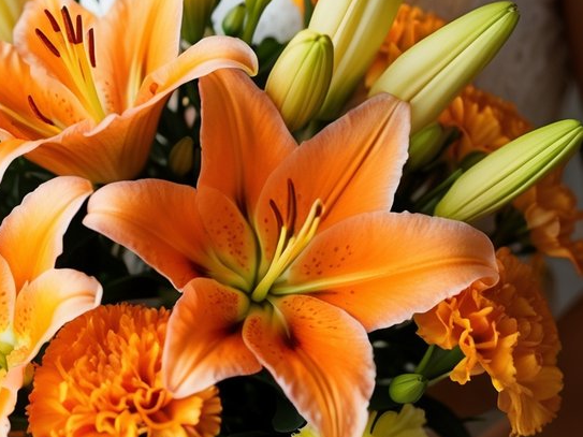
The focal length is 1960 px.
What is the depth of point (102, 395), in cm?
58.4
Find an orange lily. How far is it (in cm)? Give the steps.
Position in the image: (290, 251)
Edges: (114, 185), (407, 318)
Apparent span = √((407 − 114)² + (318 − 185)²) = 322 px
Actual span ≈ 10.0 cm
Depth = focal length × actual span / apparent span = 1960 × 10.0 / 322 = 60.9 cm
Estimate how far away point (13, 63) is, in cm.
64.6
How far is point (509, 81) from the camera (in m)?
0.880
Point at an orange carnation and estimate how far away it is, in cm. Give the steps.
Position in the image: (115, 396)
Edges: (38, 368), (217, 432)
Apparent span = √((217 − 38)² + (432 − 368)²) = 190 px
Actual span ≈ 5.7 cm
Depth = focal length × actual span / apparent span = 1960 × 5.7 / 190 = 58.8 cm
